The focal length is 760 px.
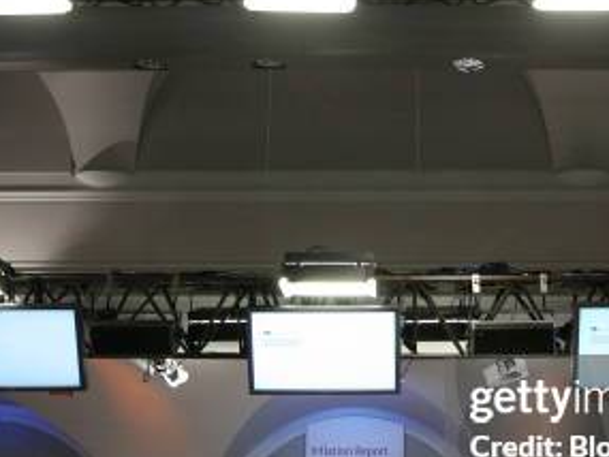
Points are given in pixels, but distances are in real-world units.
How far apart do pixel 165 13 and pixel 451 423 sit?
233 inches

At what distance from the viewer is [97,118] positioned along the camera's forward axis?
684cm

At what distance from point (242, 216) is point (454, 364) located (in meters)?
2.80

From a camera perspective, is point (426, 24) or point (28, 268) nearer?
point (426, 24)

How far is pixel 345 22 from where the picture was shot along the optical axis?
2988 mm

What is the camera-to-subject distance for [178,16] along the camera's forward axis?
122 inches

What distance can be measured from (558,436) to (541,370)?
753 millimetres

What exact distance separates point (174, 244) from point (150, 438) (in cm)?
238

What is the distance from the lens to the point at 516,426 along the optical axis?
790 centimetres

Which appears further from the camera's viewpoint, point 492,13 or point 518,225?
point 518,225

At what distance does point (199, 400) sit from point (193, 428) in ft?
0.97

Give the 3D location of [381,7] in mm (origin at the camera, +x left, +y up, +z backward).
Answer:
(-299, 848, -3004)

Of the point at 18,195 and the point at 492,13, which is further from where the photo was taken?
the point at 18,195

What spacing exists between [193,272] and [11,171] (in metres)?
1.98

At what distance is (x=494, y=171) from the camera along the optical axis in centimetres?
675

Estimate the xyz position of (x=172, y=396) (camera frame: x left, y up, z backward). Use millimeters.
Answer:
(1396, -1777, -7981)

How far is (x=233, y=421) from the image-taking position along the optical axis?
793 centimetres

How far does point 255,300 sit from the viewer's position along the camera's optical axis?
619cm

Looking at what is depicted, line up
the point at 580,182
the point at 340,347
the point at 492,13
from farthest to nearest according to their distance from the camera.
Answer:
the point at 580,182
the point at 340,347
the point at 492,13

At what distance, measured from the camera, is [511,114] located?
268 inches

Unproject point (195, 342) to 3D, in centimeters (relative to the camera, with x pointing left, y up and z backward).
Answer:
(85, -90, -591)

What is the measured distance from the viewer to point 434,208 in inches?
266

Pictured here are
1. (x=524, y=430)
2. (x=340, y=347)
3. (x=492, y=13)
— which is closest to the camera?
(x=492, y=13)
